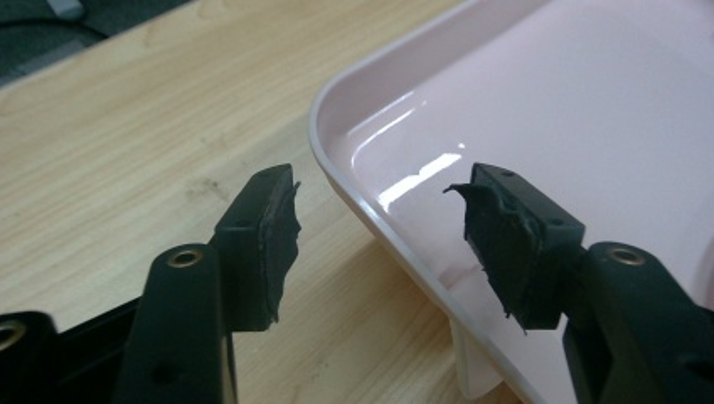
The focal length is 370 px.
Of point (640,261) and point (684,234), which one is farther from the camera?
point (684,234)
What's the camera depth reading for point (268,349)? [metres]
0.185 meters
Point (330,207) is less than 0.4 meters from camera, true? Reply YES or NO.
YES
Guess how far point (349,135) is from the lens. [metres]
0.181 meters
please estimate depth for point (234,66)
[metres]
0.244 meters
